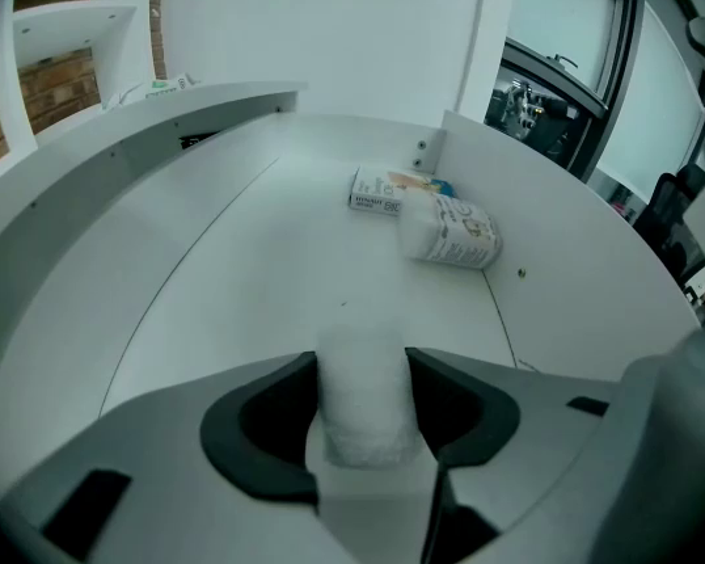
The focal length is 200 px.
Input: More than 10 cm between the camera and the colourful flat packet at pixel x=385, y=189?
Output: yes
Input: depth from camera for the white labelled container at pixel x=454, y=231
Answer in cm. A rough figure will do.
Output: Roughly 14 cm from the viewpoint.
Input: Quick one: depth of pixel x=336, y=163? Answer in cm. A rough figure will do.
Output: Depth: 30 cm.
Input: Depth ordering question: pixel x=346, y=391 in front of pixel x=209, y=200 relative to the camera?
Output: yes
Input: i need the depth for pixel x=189, y=360
Answer in cm. A rough figure will do.
Output: Roughly 11 cm.
Input: Between pixel x=468, y=104 and pixel x=264, y=135, what's closest to the camera?
Output: Going with pixel x=264, y=135.
